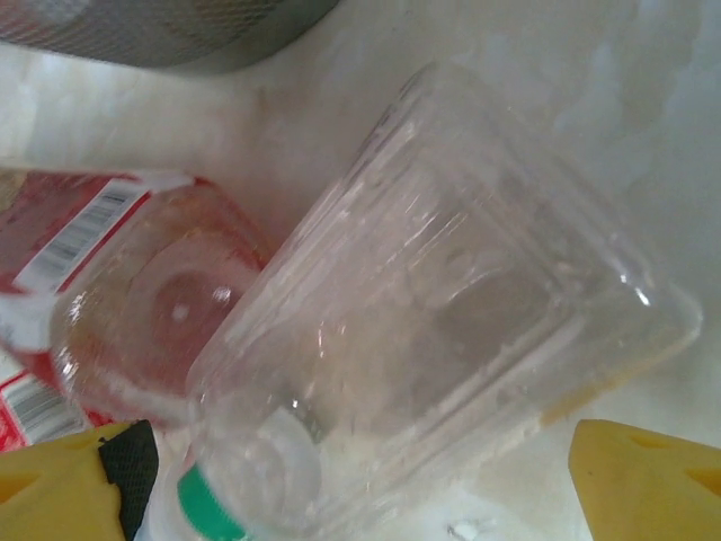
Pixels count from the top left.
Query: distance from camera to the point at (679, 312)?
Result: 10.0 centimeters.
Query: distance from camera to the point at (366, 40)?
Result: 13.0 centimeters.
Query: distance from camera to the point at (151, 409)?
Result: 11.8 centimeters.
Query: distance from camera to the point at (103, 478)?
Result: 7.6 centimeters.
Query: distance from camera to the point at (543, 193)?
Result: 11.1 centimeters.
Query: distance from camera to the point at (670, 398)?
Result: 10.3 centimeters.
